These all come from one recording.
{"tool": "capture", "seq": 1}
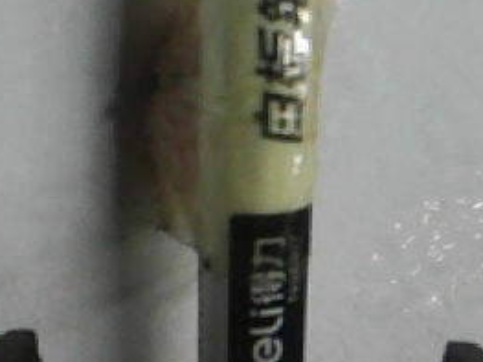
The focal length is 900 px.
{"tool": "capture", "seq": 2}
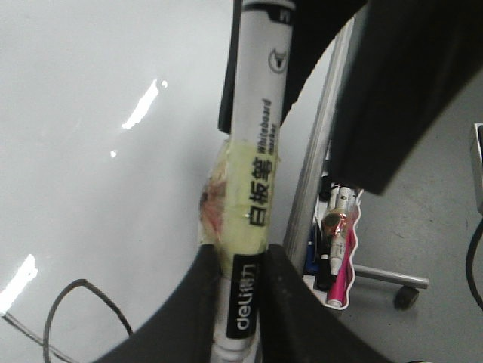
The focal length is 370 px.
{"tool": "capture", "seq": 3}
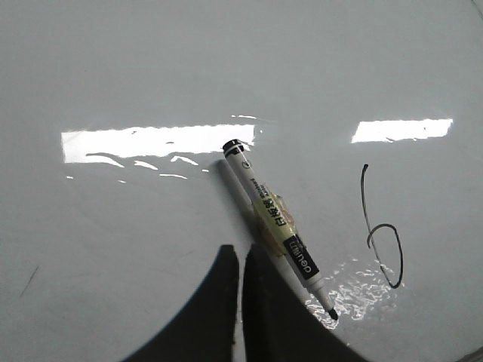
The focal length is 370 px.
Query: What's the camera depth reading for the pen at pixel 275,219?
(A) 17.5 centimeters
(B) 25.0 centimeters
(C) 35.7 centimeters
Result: B
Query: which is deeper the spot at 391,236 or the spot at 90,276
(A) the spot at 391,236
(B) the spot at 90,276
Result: A
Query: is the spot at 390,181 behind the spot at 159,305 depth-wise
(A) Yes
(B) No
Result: A
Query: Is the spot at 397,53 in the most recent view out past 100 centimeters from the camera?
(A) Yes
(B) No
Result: B
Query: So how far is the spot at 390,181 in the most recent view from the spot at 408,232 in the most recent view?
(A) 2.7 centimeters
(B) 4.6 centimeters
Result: B
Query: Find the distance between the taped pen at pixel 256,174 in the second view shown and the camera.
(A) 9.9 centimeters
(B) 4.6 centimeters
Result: A
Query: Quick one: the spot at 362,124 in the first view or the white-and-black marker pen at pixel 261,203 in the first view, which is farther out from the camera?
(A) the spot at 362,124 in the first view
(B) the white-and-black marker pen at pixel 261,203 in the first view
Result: A
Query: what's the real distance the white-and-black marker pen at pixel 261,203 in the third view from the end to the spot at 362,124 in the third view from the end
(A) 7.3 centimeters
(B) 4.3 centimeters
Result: B
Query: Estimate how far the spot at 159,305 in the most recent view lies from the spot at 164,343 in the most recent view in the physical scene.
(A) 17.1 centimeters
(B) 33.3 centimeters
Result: A
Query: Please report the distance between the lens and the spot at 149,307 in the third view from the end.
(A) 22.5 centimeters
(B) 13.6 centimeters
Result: B
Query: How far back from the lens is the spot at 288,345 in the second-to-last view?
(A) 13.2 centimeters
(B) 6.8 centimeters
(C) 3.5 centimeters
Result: B
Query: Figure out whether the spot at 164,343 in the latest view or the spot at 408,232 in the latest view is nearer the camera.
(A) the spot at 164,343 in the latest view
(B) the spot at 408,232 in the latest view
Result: A
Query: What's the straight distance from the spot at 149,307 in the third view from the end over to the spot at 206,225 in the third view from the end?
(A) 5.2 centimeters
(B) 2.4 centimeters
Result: B
